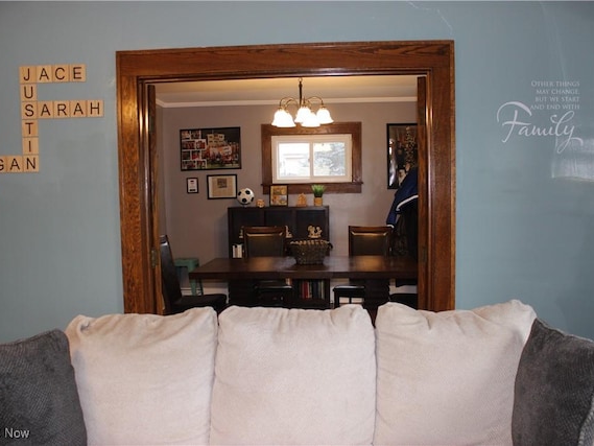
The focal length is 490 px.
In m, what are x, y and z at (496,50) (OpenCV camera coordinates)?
(1.00, -0.87, 2.45)

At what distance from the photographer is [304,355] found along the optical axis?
1548mm

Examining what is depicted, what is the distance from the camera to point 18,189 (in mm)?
2688

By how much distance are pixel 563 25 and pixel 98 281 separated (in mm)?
2731

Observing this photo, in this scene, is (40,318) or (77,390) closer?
(77,390)

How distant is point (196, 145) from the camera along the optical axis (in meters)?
6.39

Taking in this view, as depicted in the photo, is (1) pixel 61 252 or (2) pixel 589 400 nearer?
(2) pixel 589 400

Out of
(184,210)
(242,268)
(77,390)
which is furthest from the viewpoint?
(184,210)

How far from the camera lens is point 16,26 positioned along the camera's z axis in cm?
264

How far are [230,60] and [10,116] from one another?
4.03 feet

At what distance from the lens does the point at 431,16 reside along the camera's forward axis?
8.08 ft

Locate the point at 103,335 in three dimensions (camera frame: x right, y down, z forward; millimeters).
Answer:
(-642, 375, 1644)

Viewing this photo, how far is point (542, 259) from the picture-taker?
2503 millimetres

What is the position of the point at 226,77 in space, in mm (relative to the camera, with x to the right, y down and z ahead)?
(-371, -759, 2574)

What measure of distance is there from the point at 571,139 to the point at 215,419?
2153mm

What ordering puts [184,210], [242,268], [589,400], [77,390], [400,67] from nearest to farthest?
1. [589,400]
2. [77,390]
3. [400,67]
4. [242,268]
5. [184,210]

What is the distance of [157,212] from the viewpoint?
2.78 m

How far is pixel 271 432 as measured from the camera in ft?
4.90

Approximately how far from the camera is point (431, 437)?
149 cm

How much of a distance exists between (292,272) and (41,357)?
7.61ft

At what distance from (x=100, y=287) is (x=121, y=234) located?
0.32m

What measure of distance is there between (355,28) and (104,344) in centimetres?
187

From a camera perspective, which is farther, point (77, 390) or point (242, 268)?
point (242, 268)
